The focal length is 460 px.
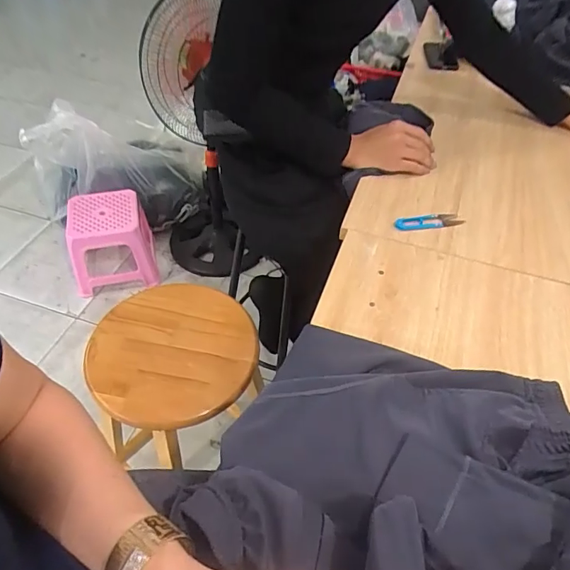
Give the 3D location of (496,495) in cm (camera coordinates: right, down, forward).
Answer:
(19.4, 19.2, 42.4)

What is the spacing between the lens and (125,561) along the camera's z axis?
26.9cm

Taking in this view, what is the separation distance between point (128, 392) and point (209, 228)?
1.080 metres

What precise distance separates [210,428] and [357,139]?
2.924 feet

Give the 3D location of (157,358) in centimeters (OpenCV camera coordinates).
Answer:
(-21.0, 12.1, 76.3)

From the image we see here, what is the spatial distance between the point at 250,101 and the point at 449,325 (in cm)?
70.8

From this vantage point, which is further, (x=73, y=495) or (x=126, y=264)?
(x=126, y=264)

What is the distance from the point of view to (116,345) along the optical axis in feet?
2.536

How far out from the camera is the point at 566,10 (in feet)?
3.485

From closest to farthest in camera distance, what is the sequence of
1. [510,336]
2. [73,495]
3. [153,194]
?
[73,495] < [510,336] < [153,194]

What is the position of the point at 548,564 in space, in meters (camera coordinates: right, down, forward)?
(0.217, 0.230, 0.383)

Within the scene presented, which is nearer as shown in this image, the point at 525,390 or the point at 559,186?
the point at 525,390

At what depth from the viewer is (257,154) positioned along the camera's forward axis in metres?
0.862

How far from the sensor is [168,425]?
2.272 feet

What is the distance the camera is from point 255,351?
777 millimetres

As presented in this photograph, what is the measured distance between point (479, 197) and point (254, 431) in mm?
559

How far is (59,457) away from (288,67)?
758 millimetres

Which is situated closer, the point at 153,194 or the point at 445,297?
the point at 445,297

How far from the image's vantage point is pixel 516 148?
0.905 m

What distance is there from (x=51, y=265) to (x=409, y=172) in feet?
4.320

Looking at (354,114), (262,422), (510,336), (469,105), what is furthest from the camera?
(469,105)

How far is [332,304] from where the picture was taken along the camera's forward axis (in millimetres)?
648

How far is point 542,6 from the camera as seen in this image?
117.4 centimetres
